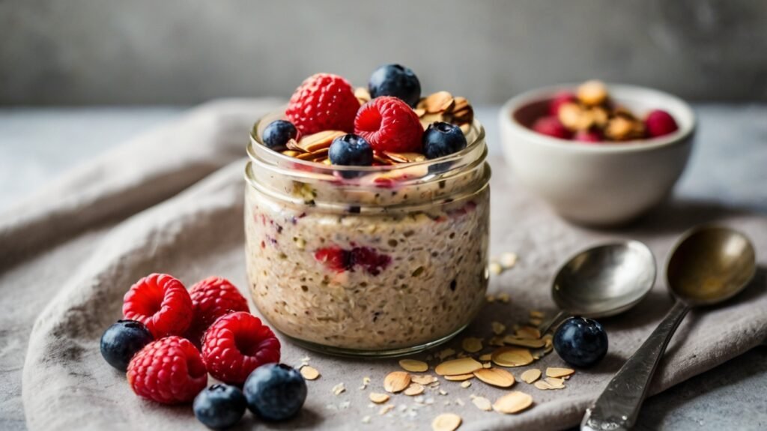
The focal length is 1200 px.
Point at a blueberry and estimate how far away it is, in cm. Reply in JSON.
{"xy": [276, 392], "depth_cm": 34.2}
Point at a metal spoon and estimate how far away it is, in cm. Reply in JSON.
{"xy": [604, 280], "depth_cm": 42.4}
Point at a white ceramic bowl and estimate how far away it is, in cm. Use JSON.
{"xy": [600, 164], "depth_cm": 46.6}
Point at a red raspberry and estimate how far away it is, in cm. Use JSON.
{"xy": [168, 371], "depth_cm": 34.8}
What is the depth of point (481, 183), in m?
0.382
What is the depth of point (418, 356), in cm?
38.4
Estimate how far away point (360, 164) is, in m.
0.358
